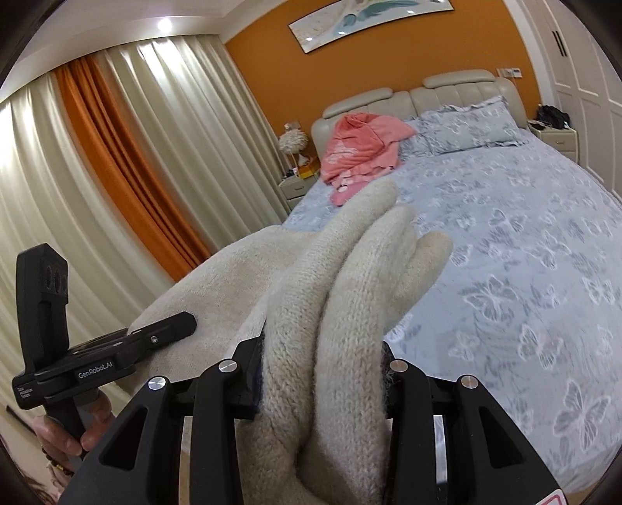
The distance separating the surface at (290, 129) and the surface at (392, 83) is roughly 112 cm.
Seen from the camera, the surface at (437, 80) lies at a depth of 128 cm.
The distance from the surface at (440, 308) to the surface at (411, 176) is 87 cm.
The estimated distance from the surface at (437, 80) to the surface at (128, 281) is 252 cm.
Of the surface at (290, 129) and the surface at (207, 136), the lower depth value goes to the surface at (207, 136).
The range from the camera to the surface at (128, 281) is 107 cm.
